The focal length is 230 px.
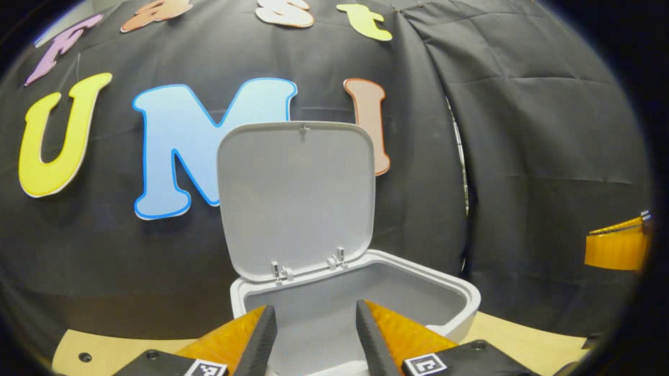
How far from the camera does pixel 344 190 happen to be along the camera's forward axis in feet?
1.09

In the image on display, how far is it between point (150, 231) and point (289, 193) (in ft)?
1.10

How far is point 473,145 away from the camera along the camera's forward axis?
2.171 ft

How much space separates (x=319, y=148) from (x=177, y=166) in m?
0.32

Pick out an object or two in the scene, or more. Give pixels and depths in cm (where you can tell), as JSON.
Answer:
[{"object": "wooden desktop", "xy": [540, 348]}, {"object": "black cloth wall", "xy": [533, 155]}, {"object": "small square marker tag", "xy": [205, 370]}, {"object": "hinges", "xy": [341, 255], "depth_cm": 33.5}]

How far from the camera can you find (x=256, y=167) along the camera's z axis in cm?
25.6

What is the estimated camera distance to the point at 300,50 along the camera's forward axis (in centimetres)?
56.4

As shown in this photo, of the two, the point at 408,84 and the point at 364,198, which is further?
the point at 408,84

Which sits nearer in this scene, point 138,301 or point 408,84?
point 138,301

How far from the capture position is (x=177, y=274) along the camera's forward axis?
371mm

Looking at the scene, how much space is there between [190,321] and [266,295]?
32.1 cm

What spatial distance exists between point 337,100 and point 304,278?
52.8 centimetres

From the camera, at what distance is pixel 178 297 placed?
363mm

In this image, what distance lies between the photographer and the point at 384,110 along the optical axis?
27.52 inches

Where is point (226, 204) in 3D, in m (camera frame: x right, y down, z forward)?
(-0.124, 0.020, 0.243)

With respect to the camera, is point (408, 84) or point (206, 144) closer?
point (206, 144)

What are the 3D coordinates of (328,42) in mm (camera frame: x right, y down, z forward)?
(-4, -549, 616)

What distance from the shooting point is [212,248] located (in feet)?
1.36
